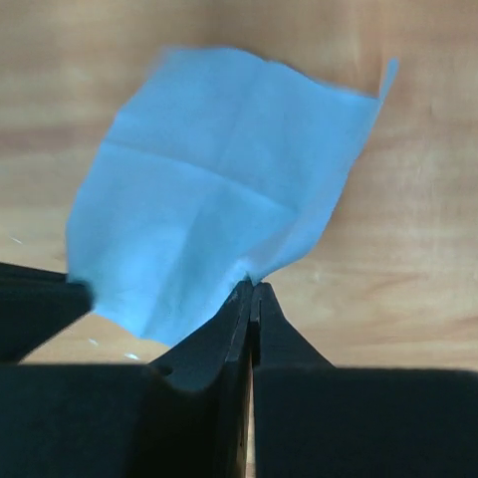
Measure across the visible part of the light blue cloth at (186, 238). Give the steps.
Real span ≈ 13.3 cm
Edge pixels: (141, 336), (271, 61)
Span in pixels = √((271 - 141)² + (336 - 61)²) = 304 px
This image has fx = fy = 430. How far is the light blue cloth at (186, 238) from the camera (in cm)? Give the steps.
Depth = focal length · real span / span in pixels = 430 · 13.3 / 304 = 18.8 cm
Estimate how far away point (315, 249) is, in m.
0.214
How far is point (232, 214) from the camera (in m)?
0.186
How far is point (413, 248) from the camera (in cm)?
20.5
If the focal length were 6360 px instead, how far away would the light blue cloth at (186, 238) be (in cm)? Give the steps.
Depth = focal length · real span / span in pixels = 6360 · 13.3 / 304 = 278.2 cm
